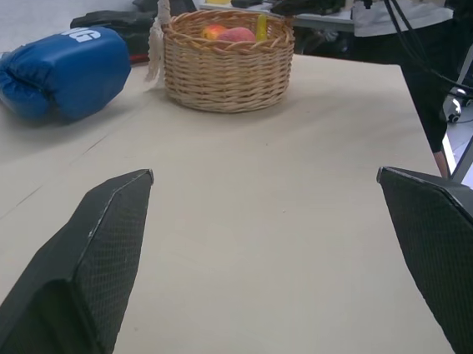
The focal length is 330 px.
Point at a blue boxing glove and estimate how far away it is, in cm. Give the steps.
Pixel: (57, 70)
Edges: (0, 100), (129, 55)
Span in the image = √((129 - 0)² + (100 - 55)²) = 137 px
Actual span ≈ 16.1 cm
Depth = focal length · actual span / span in the image = 330 · 16.1 / 137 = 38.8 cm
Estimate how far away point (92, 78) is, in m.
0.410
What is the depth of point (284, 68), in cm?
45.4
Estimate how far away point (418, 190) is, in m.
0.080
